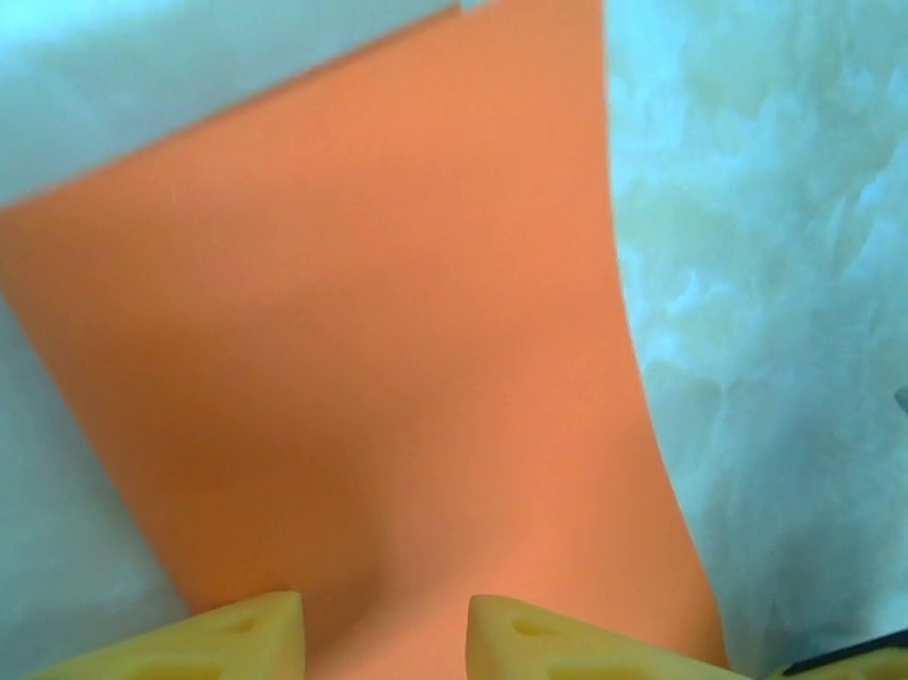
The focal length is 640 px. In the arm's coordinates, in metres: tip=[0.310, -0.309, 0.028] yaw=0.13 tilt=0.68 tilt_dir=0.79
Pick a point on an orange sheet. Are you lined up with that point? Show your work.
Orange sheet: at (324, 321)
Spot straight below the gripper: (342, 594)
Error right in the picture ≈ -0.003 m
Error up in the picture ≈ 0.045 m
Picture right, in the arm's axes = (cos(yaw), sin(yaw)) = (cos(0.13), sin(0.13)) = (0.992, 0.130)
Picture up, in the arm's axes = (-sin(yaw), cos(yaw)) = (-0.130, 0.992)
Move = error right × picture right + error up × picture up = -0.003 × (0.992, 0.130) + 0.045 × (-0.130, 0.992) = (-0.009, 0.044) m
Goal = tip + move = (0.310, -0.309) + (-0.009, 0.044) = (0.301, -0.265) m
Length of the move = √((-0.009)² + 0.044²) = 0.045 m
Lined up (within 0.02 m)? 0.045 ≥ 0.02, so no
